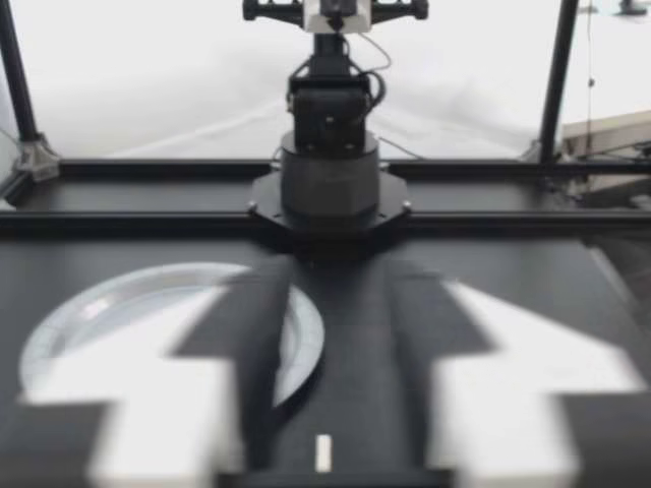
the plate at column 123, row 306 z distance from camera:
59.7 cm
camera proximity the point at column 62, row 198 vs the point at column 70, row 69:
the point at column 62, row 198
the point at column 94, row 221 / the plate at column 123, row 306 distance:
17.1 cm
